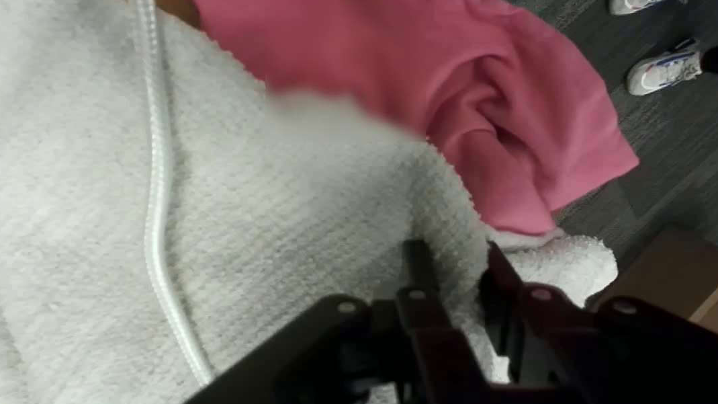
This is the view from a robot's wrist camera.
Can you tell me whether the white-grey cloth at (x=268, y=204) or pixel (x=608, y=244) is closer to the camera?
The white-grey cloth at (x=268, y=204)
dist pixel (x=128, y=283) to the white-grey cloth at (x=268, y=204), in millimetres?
62 mm
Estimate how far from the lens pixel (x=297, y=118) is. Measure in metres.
0.151 m
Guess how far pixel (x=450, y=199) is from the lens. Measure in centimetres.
14.9 cm
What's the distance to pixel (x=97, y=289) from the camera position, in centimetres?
17.5 cm
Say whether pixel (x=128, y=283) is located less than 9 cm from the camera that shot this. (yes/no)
No
